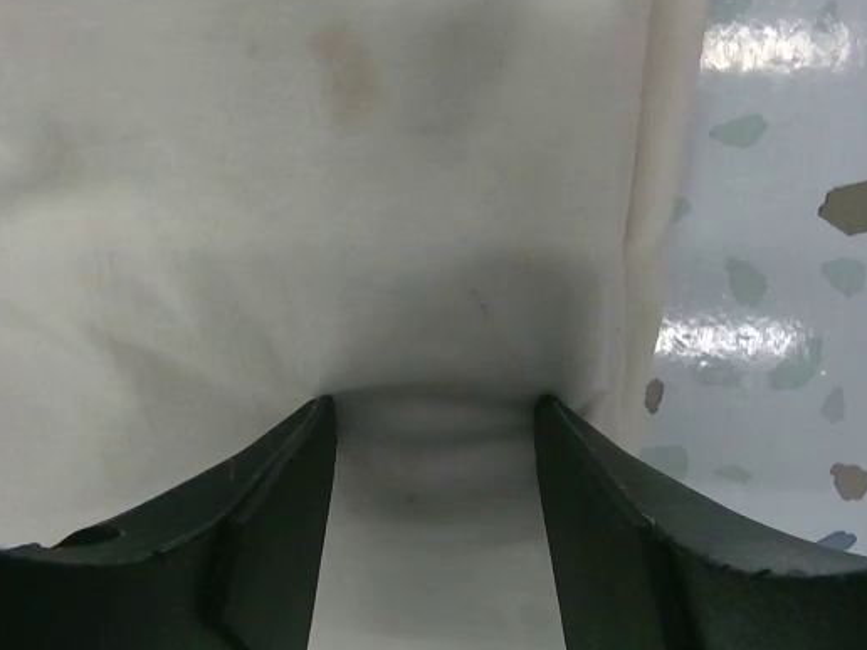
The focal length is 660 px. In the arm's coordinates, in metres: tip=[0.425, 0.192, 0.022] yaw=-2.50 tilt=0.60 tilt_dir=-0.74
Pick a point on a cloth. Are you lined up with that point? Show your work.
Cloth: pixel (222, 175)
Going straight down, the gripper lands at: (434, 417)
Error right in the image ~ -0.043 m
Error up in the image ~ 0.053 m
Image right, in the arm's axes = (cos(yaw), sin(yaw)) = (cos(-2.50), sin(-2.50)) = (-0.801, -0.598)
Image up, in the arm's axes = (-sin(yaw), cos(yaw)) = (0.598, -0.801)
Move = error right * image right + error up * image up = -0.043 * (-0.801, -0.598) + 0.053 * (0.598, -0.801) = (0.066, -0.017) m
New position = tip + move = (0.425, 0.192) + (0.066, -0.017) = (0.491, 0.175) m
Distance to move = sqrt(0.066**2 + (-0.017)**2) = 0.068 m
Lined up (within 0.02 m)? 0.068 >= 0.02, so no
